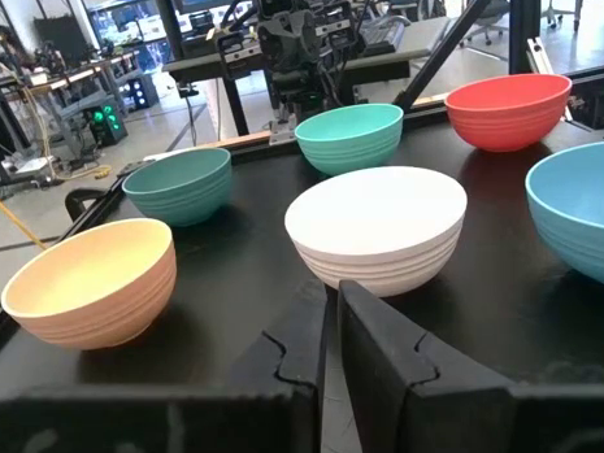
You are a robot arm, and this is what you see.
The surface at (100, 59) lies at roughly 16ft from the camera.
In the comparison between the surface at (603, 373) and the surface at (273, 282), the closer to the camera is the surface at (603, 373).
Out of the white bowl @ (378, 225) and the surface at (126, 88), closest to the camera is the white bowl @ (378, 225).
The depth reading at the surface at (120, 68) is 17ft.
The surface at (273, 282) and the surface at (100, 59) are 18ft apart.
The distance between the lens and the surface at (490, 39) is 14ft.
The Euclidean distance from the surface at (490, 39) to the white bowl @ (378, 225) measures 16ft.
